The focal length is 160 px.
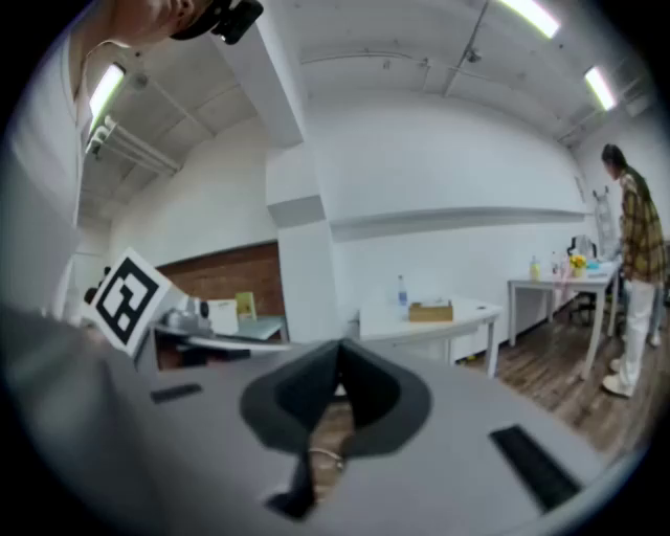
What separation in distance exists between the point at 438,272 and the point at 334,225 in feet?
3.117

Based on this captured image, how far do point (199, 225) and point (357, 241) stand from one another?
1.651 meters

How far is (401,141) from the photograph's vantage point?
1105 mm

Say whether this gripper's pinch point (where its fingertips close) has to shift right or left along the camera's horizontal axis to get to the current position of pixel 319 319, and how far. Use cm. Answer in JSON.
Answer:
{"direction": "left", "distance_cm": 12.3}

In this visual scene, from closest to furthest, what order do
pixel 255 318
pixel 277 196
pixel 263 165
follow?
pixel 277 196, pixel 255 318, pixel 263 165

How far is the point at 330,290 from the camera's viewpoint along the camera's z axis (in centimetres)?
109.3

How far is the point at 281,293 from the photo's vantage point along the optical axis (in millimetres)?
1341

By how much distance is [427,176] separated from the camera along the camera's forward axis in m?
1.073

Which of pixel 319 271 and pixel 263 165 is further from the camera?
pixel 263 165

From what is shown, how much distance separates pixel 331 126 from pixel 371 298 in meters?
1.595

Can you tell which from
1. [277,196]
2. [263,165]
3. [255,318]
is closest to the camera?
[277,196]

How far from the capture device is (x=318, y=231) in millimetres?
1122

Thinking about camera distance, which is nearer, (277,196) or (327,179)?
(277,196)

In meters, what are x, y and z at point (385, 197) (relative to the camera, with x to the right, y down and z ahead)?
(0.357, -0.511, 1.101)

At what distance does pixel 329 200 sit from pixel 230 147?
1.486m

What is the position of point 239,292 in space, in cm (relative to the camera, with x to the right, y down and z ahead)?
(-97.0, 26.6, 139.5)

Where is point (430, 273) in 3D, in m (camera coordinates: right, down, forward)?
(0.768, 0.068, 1.198)

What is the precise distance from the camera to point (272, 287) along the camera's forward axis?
135.2 cm

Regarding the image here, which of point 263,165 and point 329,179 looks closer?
point 329,179

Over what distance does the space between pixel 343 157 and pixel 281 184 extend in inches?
22.23

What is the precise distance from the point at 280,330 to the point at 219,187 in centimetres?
156.7

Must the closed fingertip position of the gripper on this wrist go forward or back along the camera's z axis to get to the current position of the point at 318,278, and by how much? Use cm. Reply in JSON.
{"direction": "forward", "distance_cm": 100.0}

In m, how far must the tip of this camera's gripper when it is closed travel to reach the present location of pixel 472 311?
0.964

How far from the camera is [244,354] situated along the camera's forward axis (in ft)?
0.331

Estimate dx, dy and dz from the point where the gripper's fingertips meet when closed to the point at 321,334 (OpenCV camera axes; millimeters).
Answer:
(-109, 447, 980)

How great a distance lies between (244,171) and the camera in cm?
130.9

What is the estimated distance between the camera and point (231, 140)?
1.375 metres
